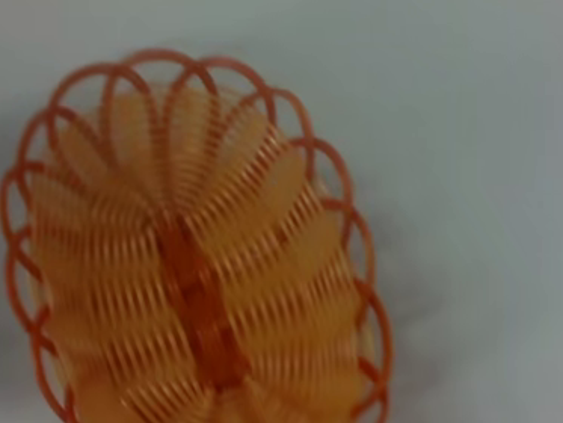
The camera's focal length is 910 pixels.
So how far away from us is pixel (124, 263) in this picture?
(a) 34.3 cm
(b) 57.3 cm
(a)
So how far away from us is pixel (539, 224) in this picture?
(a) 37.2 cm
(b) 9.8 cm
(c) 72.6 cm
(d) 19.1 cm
(a)
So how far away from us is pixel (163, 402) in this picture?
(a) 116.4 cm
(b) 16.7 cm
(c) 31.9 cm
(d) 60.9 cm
(c)
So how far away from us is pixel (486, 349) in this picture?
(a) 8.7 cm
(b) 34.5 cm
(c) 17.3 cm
(b)
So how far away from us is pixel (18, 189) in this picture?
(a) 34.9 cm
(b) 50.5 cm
(a)
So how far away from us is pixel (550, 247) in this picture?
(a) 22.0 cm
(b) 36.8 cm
(b)
